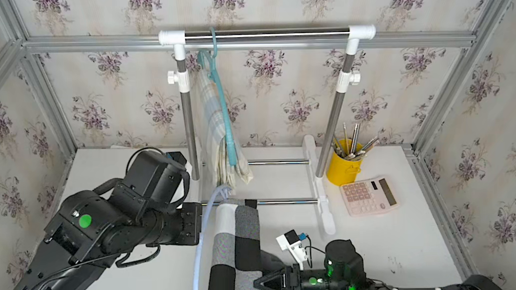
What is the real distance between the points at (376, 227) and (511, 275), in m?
0.332
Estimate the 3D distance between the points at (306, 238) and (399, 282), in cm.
32.7
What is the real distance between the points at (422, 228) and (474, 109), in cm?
36.3
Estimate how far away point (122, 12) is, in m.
0.932
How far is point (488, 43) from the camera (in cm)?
96.2
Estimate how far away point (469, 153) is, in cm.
104.7
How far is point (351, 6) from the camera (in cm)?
93.6
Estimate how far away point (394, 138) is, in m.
1.269
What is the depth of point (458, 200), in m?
1.096
